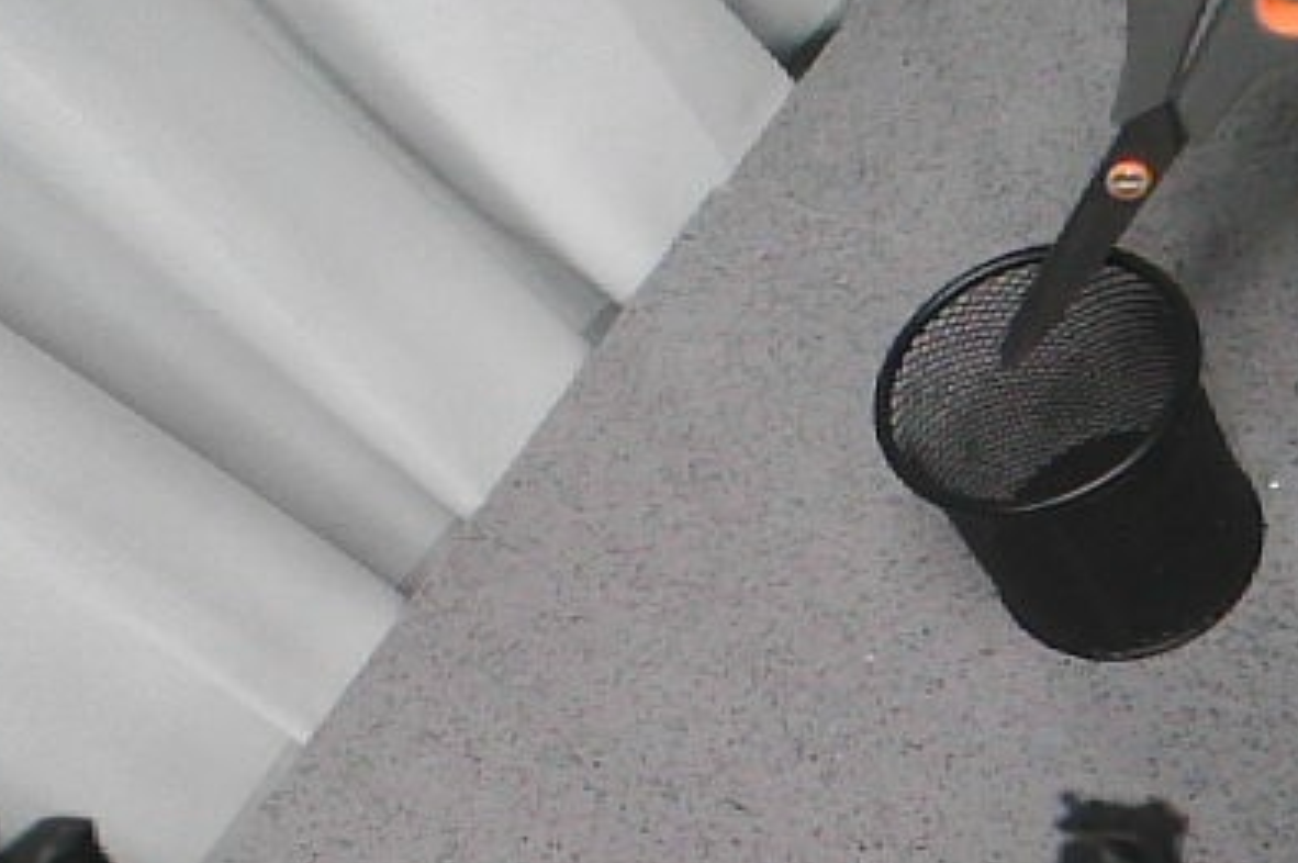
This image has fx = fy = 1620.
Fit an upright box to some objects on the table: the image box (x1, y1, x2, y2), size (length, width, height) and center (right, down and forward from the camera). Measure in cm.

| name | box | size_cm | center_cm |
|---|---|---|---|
| black mesh pen holder | [876, 247, 1265, 659] | [8.6, 8.4, 9.4] | [12.7, 1.0, 48.4] |

